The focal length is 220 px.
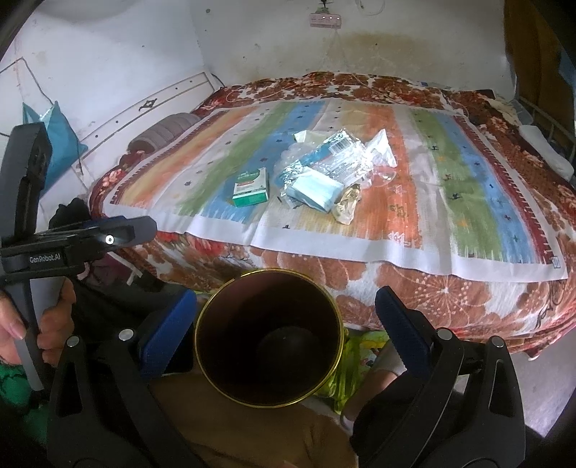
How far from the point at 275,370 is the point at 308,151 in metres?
0.509

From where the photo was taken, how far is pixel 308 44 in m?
1.000

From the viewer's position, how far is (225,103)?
1191 millimetres

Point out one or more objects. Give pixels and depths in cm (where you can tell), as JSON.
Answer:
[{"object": "power strip", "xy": [325, 19]}, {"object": "crumpled yellowish scrap", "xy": [345, 205], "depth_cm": 35.5}, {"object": "light blue pack", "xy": [315, 190], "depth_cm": 37.8}]

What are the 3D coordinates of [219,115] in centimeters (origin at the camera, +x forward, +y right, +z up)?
(105.3, -36.0, 61.2)

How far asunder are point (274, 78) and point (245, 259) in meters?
1.359

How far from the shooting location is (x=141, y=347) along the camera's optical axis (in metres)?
0.064

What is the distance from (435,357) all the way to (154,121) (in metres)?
1.474

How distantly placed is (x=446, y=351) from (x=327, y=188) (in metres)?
0.352

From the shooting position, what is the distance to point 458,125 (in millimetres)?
630

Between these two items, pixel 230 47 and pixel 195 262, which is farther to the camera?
pixel 230 47

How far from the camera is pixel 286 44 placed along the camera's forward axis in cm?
104.2

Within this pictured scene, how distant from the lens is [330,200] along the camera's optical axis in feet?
1.247

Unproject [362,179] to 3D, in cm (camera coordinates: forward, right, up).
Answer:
(41.4, 15.2, 9.5)

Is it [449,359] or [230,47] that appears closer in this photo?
[449,359]

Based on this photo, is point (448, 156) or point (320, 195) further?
point (448, 156)

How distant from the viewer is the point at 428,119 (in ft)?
2.225

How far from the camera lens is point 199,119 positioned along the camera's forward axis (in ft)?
3.456
